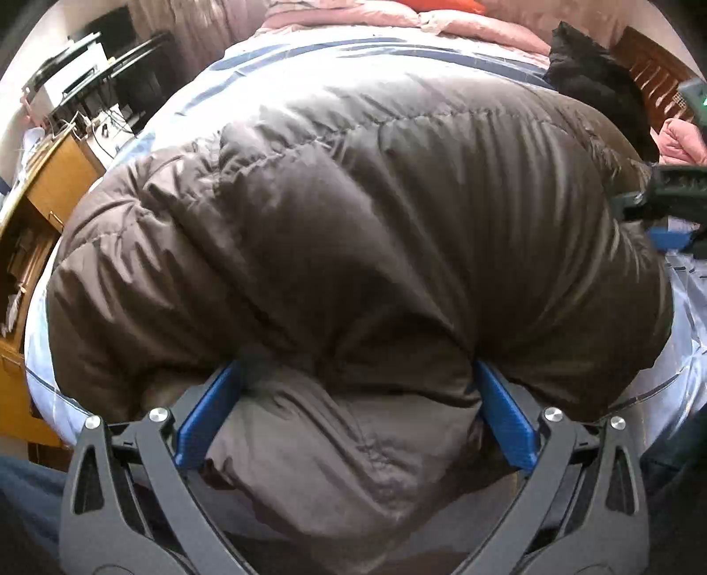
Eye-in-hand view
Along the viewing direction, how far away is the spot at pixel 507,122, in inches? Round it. Roughly 3 inches from the viewpoint.
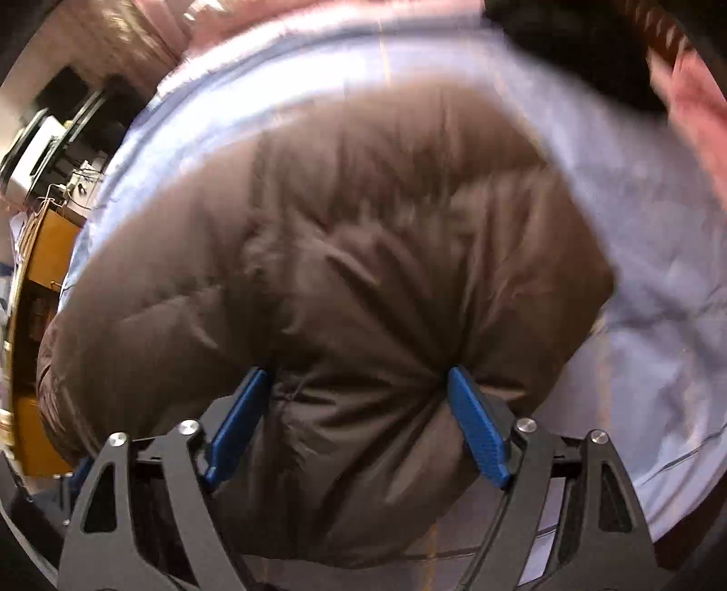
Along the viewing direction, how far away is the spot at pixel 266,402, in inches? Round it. Roughly 4 inches from the viewpoint.
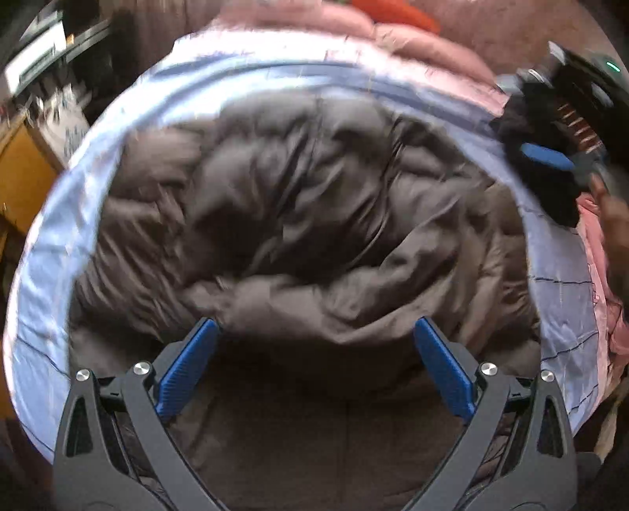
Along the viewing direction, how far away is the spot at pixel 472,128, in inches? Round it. Roughly 18 inches from the viewpoint.
